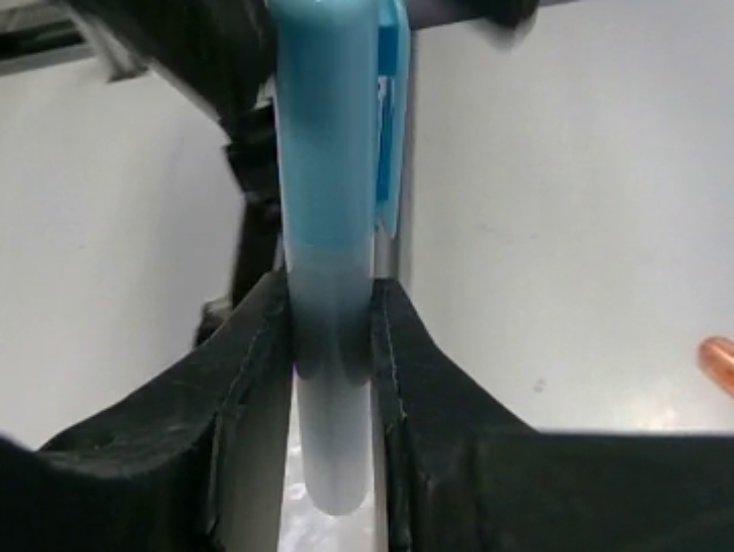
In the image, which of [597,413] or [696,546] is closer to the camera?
[696,546]

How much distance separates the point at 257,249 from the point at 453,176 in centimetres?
16.4

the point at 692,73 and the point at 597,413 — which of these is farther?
the point at 692,73

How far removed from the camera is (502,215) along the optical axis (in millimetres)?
583

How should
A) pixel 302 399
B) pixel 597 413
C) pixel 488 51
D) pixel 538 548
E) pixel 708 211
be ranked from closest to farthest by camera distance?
pixel 538 548 < pixel 302 399 < pixel 597 413 < pixel 708 211 < pixel 488 51

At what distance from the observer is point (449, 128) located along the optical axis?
2.140 feet

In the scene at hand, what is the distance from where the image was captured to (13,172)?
0.774 m

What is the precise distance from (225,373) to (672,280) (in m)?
0.467

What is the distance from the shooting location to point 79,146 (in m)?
0.770

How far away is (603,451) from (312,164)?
0.081 m

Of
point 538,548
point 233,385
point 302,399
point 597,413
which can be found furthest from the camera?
point 597,413

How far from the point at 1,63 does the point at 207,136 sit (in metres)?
0.378

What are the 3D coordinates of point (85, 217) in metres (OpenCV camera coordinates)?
(-0.251, -0.053, 0.704)

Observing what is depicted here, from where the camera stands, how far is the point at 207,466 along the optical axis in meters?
0.072

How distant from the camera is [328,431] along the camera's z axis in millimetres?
157

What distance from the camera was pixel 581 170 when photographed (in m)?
0.587

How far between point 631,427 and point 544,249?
0.140 metres

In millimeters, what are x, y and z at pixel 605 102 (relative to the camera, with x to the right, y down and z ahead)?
(190, -139, 623)

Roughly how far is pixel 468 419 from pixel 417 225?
519 millimetres

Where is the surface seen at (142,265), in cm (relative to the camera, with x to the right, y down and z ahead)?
(-18.3, -0.9, 64.9)

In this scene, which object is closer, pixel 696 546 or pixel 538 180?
pixel 696 546

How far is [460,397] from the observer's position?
91 millimetres

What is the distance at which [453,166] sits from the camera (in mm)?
625
